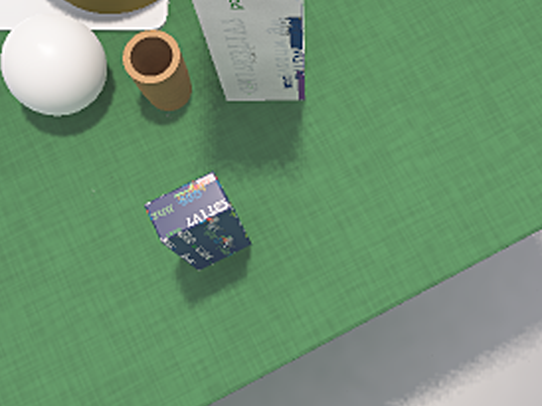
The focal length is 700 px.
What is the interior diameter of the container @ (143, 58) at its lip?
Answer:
2.3 centimeters.
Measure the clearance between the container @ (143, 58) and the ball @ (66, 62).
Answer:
1.6 centimeters.
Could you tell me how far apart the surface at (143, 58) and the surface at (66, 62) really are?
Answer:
4.2 centimeters.
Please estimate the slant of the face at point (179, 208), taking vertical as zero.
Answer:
90 degrees.
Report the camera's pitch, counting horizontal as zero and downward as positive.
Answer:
77 degrees.
